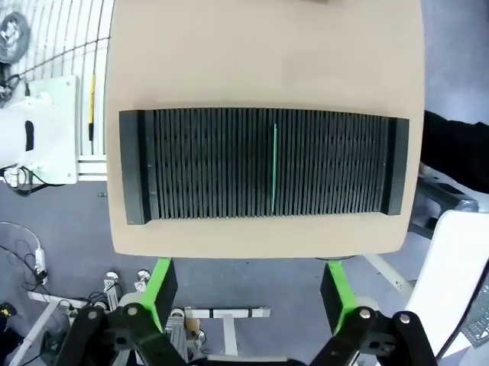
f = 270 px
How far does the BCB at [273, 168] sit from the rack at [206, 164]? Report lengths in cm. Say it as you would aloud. eleven centimetres
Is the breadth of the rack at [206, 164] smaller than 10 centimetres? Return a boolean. false
